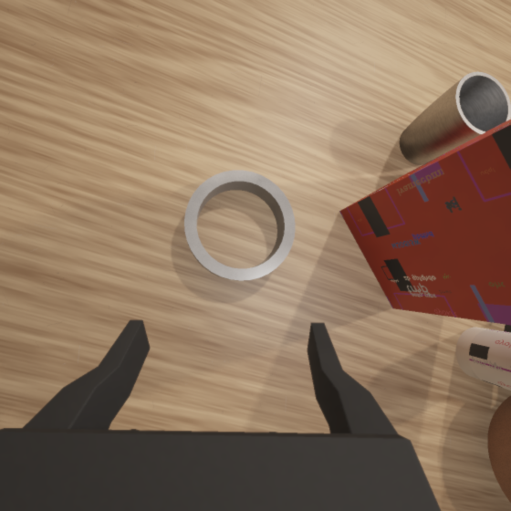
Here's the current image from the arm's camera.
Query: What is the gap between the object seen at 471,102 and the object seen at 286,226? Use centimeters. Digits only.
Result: 15.0
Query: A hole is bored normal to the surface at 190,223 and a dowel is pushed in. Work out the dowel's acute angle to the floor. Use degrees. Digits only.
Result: 90
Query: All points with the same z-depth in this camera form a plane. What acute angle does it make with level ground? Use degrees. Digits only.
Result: 12
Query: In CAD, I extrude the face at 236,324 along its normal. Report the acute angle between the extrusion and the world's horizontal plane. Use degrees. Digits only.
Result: 90
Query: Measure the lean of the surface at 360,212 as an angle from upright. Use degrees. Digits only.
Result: 0
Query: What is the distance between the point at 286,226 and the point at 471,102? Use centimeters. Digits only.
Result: 21.4
